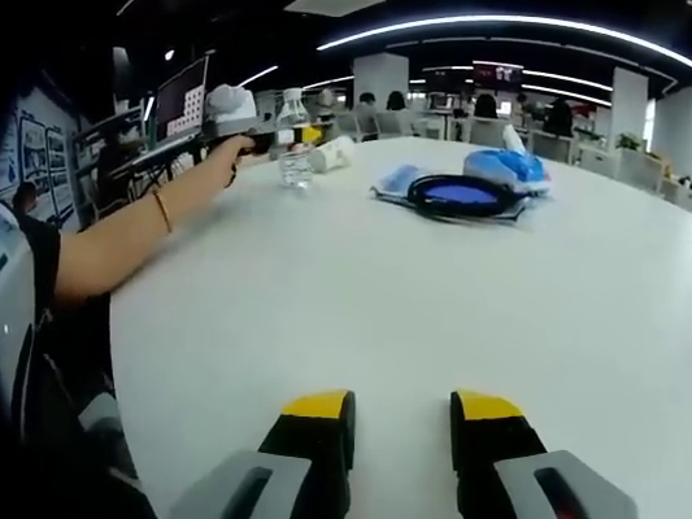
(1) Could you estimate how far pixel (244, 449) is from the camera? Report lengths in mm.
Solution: Approximately 104 millimetres.
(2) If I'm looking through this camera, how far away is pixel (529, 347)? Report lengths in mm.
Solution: Approximately 134 millimetres.
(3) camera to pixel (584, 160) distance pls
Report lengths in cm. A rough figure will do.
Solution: Approximately 194 centimetres.
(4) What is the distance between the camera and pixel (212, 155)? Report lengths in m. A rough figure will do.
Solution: Approximately 0.32 metres.
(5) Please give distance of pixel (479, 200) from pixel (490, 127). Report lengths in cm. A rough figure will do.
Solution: Approximately 243 centimetres.
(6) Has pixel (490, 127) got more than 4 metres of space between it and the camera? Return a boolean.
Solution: False
